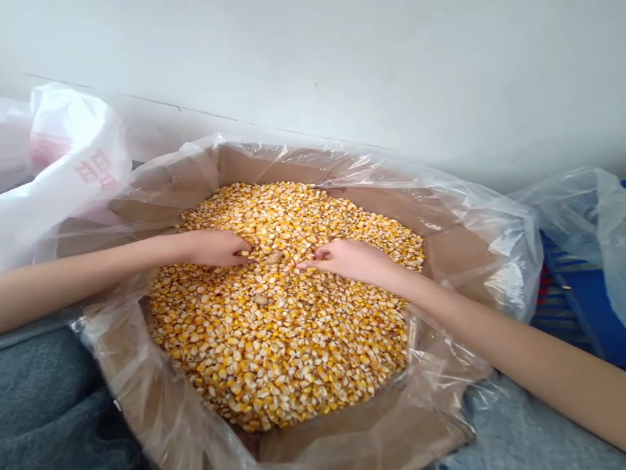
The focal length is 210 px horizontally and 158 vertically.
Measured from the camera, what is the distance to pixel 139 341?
0.151 m

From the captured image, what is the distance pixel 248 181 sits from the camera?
356 millimetres

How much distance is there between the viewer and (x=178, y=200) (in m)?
0.276

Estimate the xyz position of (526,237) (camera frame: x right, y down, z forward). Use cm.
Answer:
(22.2, 0.3, 28.2)

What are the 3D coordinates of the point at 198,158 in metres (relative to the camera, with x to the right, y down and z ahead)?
(-0.152, -0.138, 0.248)

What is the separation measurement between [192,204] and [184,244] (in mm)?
165

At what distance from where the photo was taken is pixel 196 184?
282 millimetres

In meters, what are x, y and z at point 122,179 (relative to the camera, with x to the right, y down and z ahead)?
(-0.219, -0.086, 0.194)

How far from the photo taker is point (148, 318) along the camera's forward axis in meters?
0.215

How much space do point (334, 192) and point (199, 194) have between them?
24.9cm

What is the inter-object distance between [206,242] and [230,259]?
0.043 metres

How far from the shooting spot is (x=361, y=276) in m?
0.250

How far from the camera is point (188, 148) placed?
228 millimetres

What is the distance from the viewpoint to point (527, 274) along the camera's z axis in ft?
0.867

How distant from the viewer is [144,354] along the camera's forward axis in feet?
0.481
